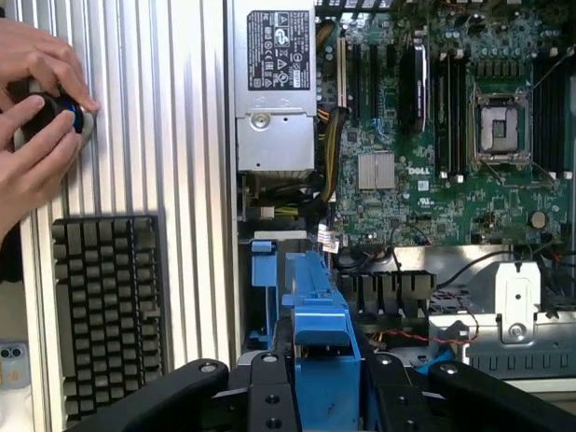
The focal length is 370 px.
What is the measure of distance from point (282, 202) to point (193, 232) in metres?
0.152

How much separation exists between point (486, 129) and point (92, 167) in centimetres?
49.7

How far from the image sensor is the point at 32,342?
47.4cm

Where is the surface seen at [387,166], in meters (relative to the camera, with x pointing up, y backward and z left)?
(0.060, -0.442, -0.120)

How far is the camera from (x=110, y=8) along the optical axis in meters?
0.460

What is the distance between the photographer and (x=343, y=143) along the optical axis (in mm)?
450

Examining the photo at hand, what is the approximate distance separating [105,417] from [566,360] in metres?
0.466

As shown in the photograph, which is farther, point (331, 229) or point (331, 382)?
point (331, 229)

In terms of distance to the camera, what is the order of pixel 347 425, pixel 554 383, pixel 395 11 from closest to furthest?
pixel 347 425, pixel 554 383, pixel 395 11

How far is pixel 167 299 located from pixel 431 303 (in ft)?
1.071

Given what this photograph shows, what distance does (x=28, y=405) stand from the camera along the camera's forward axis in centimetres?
57.6

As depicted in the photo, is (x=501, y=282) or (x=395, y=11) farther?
(x=395, y=11)

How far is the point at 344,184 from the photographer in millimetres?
452

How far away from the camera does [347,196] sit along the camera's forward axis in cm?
45.2

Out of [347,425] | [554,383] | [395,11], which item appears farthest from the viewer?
[395,11]

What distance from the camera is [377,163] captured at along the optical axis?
0.443 m

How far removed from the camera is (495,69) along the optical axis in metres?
0.442

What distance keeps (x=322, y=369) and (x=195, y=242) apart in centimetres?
38.9

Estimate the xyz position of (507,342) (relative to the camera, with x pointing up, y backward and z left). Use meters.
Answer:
(-0.133, -0.378, -0.231)

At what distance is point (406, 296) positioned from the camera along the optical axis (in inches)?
14.99

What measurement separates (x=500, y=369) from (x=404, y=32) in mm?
399

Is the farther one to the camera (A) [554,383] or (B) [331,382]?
(A) [554,383]

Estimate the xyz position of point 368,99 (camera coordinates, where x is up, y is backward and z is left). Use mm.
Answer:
(143, -449, -99)
